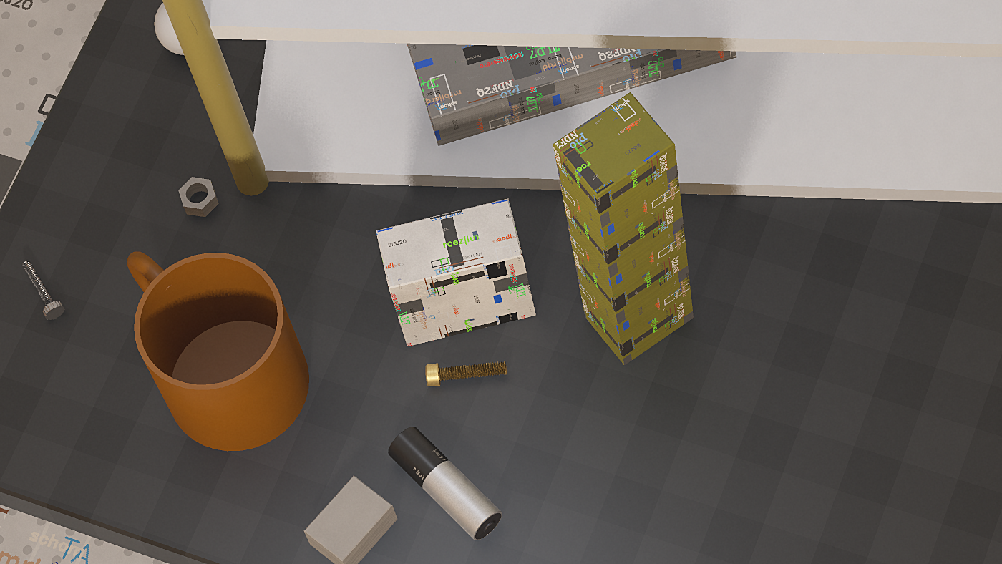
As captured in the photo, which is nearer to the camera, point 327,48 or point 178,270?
point 178,270

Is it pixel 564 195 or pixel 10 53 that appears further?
pixel 10 53

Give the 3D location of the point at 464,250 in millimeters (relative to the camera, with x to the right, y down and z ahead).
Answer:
(-20, -17, 1568)

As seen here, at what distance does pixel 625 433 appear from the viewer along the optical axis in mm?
1596

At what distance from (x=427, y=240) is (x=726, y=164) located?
18.6cm

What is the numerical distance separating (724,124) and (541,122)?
104 mm

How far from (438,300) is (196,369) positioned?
0.15 metres

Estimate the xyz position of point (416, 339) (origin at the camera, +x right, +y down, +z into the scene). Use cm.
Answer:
(-4.7, 3.2, 162.6)

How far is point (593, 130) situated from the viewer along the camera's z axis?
144.5 cm

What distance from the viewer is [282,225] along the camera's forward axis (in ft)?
5.49

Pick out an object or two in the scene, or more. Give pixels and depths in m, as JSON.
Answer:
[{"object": "nut", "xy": [194, 188], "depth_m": 1.684}]

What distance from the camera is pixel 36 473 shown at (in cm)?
162.2

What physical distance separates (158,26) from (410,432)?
300 mm

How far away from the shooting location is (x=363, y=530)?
1.56m

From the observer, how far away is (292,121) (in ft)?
5.53

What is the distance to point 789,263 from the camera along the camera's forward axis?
1630 millimetres

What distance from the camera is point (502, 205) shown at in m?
1.58

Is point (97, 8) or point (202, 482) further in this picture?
point (97, 8)
